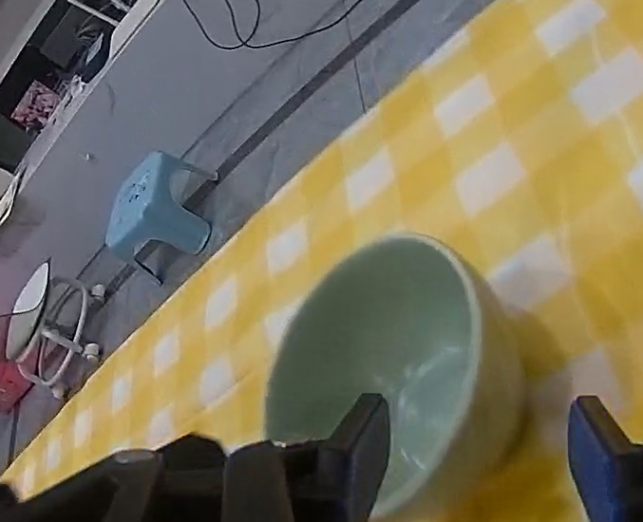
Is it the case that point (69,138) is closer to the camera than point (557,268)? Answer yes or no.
no
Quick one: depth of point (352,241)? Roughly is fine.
0.3 meters
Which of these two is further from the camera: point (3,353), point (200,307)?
point (3,353)
